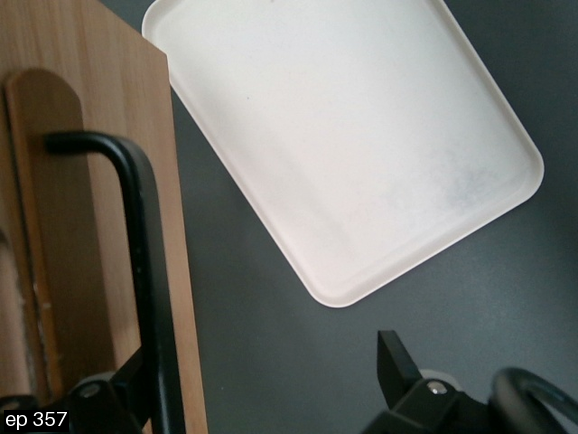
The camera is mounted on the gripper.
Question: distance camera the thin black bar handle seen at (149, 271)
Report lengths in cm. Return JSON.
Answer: {"value_cm": 11.3}

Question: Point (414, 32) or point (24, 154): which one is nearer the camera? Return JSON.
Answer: {"value": "point (24, 154)"}

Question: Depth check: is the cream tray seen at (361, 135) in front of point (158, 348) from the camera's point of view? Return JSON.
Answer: {"value": false}

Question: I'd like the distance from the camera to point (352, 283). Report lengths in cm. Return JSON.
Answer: {"value_cm": 38.0}

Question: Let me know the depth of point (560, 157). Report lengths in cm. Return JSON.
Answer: {"value_cm": 34.1}

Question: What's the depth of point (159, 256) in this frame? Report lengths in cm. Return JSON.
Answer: {"value_cm": 11.8}

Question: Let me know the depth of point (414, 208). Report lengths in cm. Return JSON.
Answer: {"value_cm": 36.3}

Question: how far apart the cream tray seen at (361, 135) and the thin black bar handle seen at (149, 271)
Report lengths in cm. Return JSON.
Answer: {"value_cm": 29.2}

